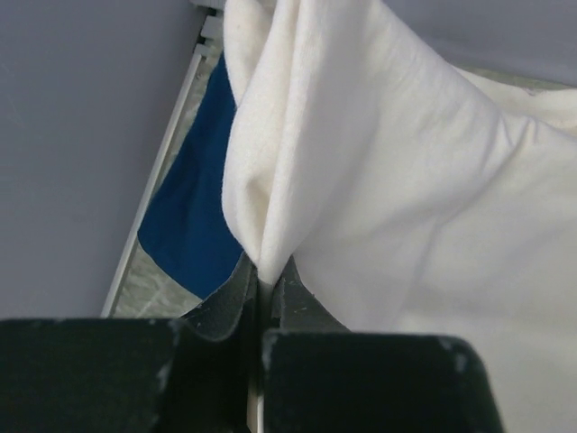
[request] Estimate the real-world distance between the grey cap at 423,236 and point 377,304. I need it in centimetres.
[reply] I'd need a view that shows the grey cap, and this one doesn't.
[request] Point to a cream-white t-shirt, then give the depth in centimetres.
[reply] 379,162, 17.0 cm
